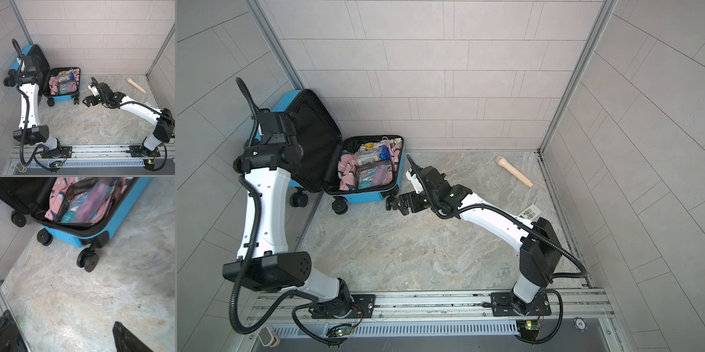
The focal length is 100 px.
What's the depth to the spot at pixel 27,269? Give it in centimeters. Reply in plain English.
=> About 42.0 cm from the camera.
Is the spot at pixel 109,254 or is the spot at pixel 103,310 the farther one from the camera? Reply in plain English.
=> The spot at pixel 109,254 lies farther out.
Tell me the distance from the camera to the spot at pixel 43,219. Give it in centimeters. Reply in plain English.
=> The camera is 36.7 cm from the spot at pixel 43,219.
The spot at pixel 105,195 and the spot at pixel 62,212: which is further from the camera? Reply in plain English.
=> The spot at pixel 62,212.
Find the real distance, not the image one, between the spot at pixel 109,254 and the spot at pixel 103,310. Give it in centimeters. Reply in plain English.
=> My estimate is 16.0 cm.
